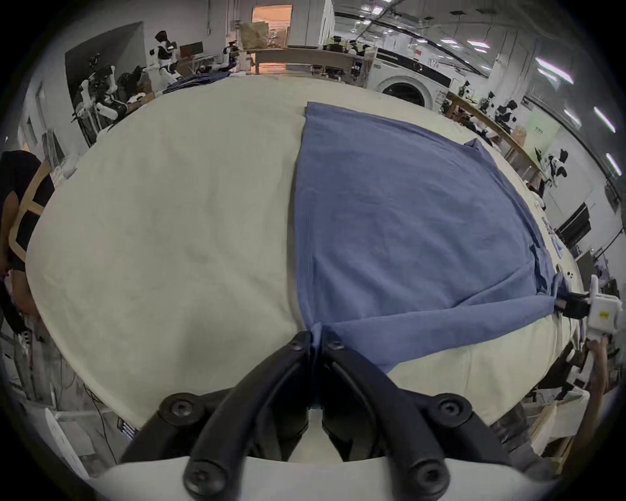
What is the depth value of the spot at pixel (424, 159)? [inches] 10.0
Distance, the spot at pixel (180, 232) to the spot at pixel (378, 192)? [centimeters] 20.8
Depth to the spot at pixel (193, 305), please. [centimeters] 12.3
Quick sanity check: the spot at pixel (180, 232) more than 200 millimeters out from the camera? No.
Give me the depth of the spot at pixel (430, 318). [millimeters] 141
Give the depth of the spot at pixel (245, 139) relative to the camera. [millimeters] 219
